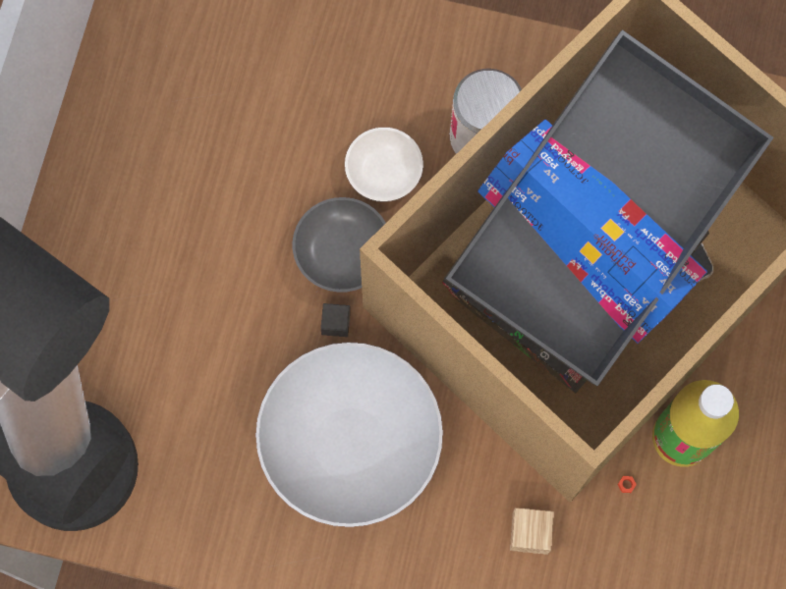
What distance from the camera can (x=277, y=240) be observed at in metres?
1.824

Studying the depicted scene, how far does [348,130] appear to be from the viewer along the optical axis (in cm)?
185.7

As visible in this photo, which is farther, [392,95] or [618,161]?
[392,95]

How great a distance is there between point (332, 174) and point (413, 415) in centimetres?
28.7

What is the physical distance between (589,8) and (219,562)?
4.133 ft

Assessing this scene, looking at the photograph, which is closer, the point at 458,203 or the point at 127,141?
the point at 458,203

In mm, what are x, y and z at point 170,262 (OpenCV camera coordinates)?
(-239, -34, 1817)

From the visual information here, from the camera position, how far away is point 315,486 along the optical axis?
5.719 ft

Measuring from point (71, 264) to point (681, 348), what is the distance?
658 millimetres

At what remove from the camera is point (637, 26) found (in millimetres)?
1746

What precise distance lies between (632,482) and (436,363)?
23.8 cm

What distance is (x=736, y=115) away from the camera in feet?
5.171

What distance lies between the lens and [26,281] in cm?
126.4

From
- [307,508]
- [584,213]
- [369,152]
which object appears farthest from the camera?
[369,152]

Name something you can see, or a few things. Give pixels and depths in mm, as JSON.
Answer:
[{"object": "bowl", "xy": [383, 164], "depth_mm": 1842}, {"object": "cube", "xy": [532, 531], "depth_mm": 1705}]

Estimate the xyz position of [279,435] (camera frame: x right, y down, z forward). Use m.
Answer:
(-0.117, 0.145, 1.741)

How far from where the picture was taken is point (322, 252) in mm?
1816

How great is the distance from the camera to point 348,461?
5.768 feet
